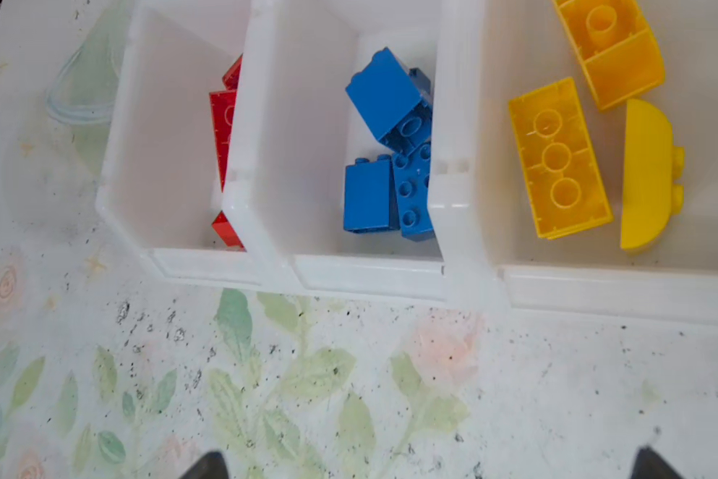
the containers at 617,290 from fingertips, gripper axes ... Right 7.7 centimetres, then down 3.6 centimetres, then forward 10.1 centimetres
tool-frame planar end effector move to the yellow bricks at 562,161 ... Right 6.0 centimetres, then up 0.0 centimetres
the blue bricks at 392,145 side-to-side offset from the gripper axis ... Left 2.1 centimetres
